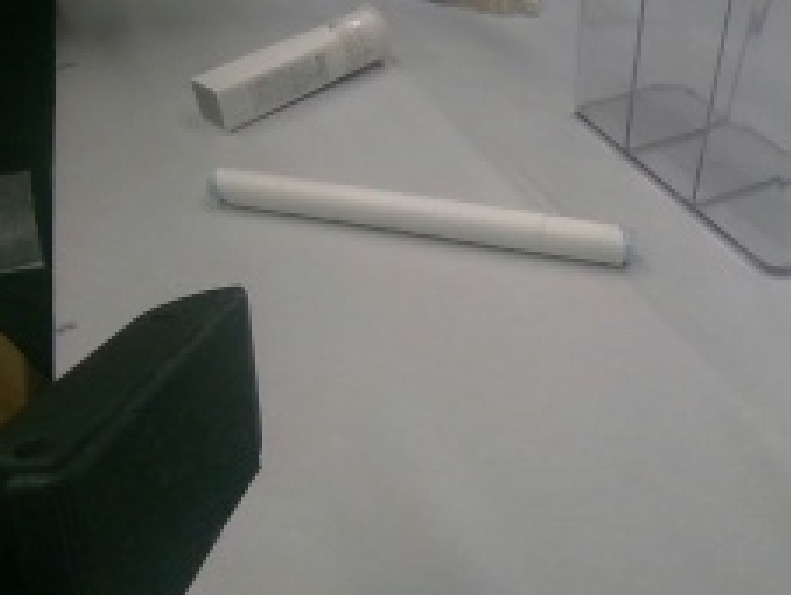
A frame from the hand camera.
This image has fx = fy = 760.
**I want to know how far the short white tube near (288, 64) is from the long white stick near (421, 218). Use inches. Number only.**
4.5

**I need the length of the short white tube near (288, 64). Use inches. Number only.**
3.6

**More than 1.9 in wide: is that true of the short white tube near (288, 64)? Write 1 for yes and 0 for no.**
0

**In this picture, how far from the camera is the organizer near (789, 61) (inches)? Number only.**
8.1

**Guess how far the long white stick near (421, 218) is from the lens. Use inches. Number only.**
9.8

